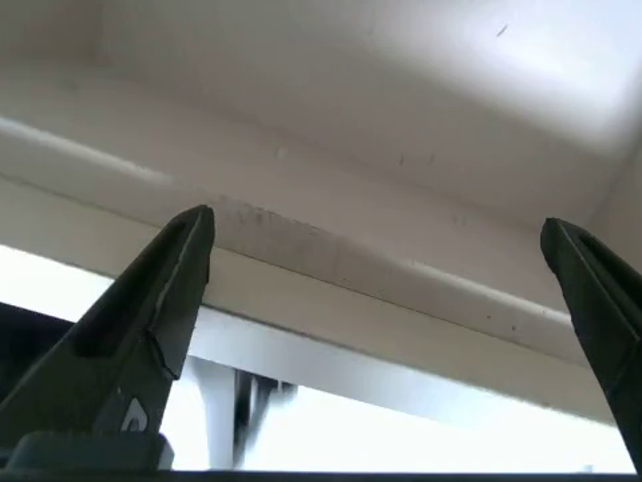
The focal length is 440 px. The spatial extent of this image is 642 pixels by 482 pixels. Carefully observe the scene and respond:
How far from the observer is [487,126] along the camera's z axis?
26.0 cm

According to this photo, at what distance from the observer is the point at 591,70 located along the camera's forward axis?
9.70 inches

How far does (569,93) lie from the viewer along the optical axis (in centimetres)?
25.2

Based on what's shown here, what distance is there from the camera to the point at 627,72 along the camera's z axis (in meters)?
0.244

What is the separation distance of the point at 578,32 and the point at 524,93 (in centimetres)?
4.2

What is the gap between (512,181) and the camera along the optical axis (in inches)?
10.54

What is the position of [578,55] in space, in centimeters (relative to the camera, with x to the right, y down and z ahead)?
(14.9, -10.8, 24.4)

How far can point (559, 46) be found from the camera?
242mm

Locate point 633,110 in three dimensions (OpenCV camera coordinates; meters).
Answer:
(0.187, -0.078, 0.249)

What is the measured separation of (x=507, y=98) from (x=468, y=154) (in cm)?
3.9

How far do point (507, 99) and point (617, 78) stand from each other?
2.56 inches

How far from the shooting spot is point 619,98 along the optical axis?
9.82 inches

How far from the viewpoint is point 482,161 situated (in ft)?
0.872

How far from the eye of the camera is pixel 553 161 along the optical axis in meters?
0.260

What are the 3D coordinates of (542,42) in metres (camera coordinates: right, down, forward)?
(0.126, -0.113, 0.241)
